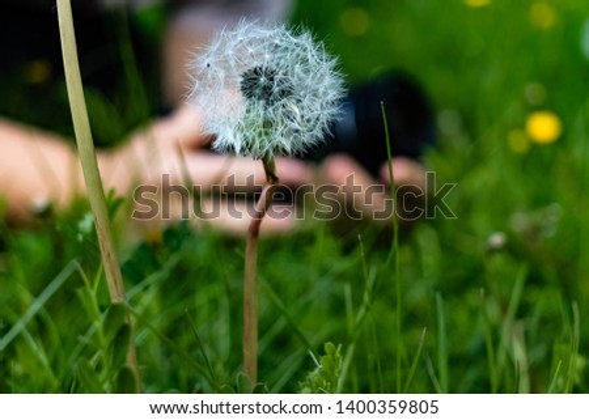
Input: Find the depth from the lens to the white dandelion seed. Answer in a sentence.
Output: Relative to the camera, the white dandelion seed sits at a depth of 0.407 m.
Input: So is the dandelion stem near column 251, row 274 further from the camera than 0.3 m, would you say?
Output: Yep
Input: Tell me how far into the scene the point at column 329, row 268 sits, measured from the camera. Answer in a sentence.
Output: From the viewpoint of this photo, the point at column 329, row 268 is 0.606 m away.
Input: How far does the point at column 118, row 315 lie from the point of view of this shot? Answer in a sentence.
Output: From the lens, the point at column 118, row 315 is about 0.409 m away.
